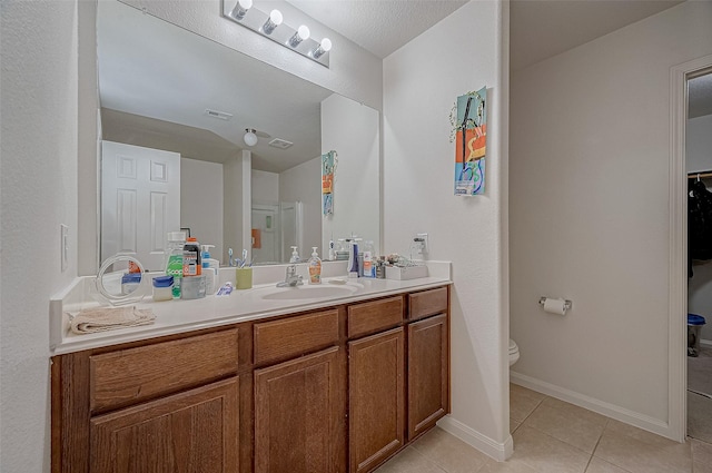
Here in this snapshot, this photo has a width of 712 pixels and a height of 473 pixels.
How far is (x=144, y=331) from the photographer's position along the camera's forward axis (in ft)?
2.60

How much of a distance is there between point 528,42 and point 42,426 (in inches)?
115

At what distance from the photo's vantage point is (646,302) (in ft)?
5.98

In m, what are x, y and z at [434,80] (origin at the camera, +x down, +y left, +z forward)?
(-1.00, -0.50, 1.90)

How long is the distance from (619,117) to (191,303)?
8.80 ft

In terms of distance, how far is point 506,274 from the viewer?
1622 millimetres

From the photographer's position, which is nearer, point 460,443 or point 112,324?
point 112,324

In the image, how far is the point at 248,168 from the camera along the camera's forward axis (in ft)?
5.46

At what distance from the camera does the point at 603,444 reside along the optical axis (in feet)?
5.41

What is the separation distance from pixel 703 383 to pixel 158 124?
403 centimetres

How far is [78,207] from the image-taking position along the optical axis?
1147mm

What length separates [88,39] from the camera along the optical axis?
46.8 inches

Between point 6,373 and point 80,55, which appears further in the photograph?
point 80,55

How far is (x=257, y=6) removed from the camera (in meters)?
1.60

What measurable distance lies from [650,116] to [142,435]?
288 cm

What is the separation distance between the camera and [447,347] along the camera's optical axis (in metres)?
1.76

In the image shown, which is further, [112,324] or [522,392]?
[522,392]

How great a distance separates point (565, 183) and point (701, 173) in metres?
2.17

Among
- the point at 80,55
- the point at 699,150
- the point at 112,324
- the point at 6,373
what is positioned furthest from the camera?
the point at 699,150

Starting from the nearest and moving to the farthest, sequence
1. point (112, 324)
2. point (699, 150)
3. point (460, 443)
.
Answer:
1. point (112, 324)
2. point (460, 443)
3. point (699, 150)

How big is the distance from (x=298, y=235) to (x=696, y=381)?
10.6 feet

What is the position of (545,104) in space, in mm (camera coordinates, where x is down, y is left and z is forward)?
(-1010, -1446, 2260)

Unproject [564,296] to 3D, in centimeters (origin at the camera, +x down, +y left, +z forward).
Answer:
(44, -152, 215)
